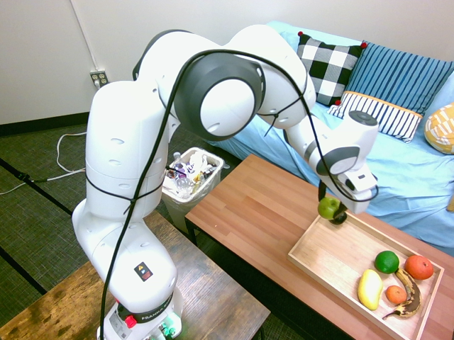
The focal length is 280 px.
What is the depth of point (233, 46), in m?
0.405
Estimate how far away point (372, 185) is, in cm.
70.1
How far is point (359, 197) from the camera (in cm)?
70.7
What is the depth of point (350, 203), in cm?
75.1
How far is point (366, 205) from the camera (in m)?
0.730
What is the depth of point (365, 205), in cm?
72.8
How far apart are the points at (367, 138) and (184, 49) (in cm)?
47.4
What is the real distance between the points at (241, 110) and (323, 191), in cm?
62.2
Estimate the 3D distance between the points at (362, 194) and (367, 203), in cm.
4.0
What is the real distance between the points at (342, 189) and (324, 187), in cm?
9.6
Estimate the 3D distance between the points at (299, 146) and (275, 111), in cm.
25.0
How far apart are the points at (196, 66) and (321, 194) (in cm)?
67.9
